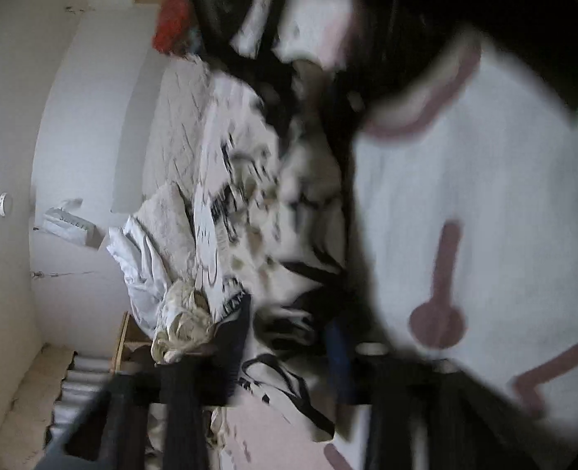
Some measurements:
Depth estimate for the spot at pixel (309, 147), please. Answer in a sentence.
The scene depth at the spot at pixel (309, 147) is 112 millimetres.

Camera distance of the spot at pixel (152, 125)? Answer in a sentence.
The estimated depth of the spot at pixel (152, 125) from the camera is 903 millimetres.

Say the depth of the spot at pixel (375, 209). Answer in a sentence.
From the viewpoint of this photo, the spot at pixel (375, 209) is 102 millimetres away.

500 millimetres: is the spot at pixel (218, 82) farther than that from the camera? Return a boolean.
True

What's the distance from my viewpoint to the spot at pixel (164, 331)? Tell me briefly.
The depth of the spot at pixel (164, 331) is 431 millimetres.

